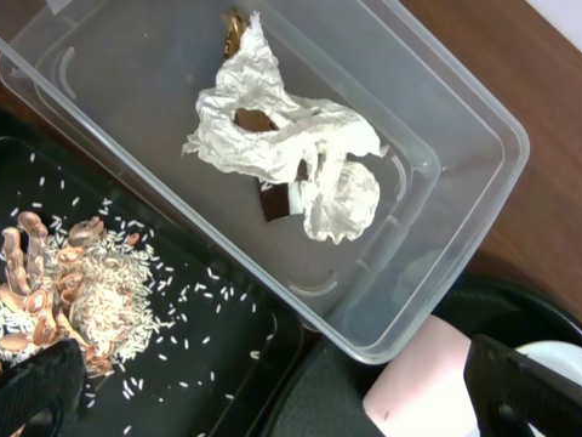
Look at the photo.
For my depth test, please say which of point column 576, row 395 and point column 381, row 101 is the farther object. Answer in JSON.

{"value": "point column 381, row 101"}

